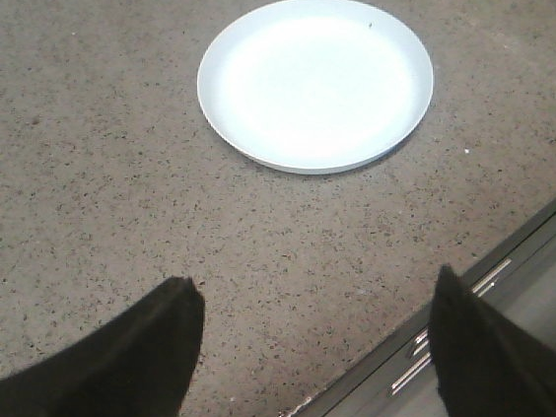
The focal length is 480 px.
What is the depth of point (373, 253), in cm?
31.9
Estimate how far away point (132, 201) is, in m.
0.35
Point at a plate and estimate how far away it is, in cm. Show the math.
Position in the image: (313, 84)
Edges: (197, 85), (432, 85)
Apparent size = 432 - 197 = 235 px
True size ≈ 18.2 cm
Distance from the camera = focal length × true size / apparent size = 480 × 18.2 / 235 = 37.2 cm
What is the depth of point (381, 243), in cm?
32.3
